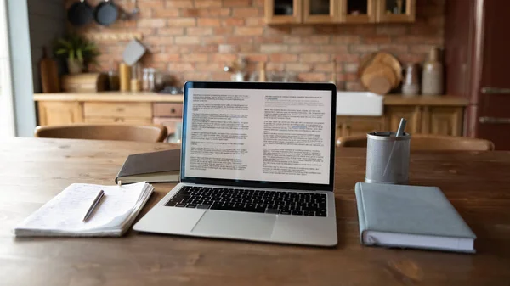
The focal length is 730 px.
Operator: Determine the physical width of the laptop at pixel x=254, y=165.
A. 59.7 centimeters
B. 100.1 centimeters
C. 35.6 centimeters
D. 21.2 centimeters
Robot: C. 35.6 centimeters
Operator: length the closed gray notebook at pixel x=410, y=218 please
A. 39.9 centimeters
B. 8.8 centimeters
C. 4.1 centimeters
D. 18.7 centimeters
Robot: D. 18.7 centimeters
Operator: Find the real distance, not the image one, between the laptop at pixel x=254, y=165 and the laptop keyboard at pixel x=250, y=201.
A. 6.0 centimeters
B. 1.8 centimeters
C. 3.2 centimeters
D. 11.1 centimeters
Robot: D. 11.1 centimeters
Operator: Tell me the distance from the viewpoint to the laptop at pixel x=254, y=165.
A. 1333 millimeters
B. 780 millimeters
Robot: A. 1333 millimeters
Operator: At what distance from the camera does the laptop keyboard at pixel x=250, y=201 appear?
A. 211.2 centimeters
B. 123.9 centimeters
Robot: B. 123.9 centimeters
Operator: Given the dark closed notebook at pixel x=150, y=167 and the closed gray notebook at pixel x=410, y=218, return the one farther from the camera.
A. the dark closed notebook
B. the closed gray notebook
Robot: A. the dark closed notebook
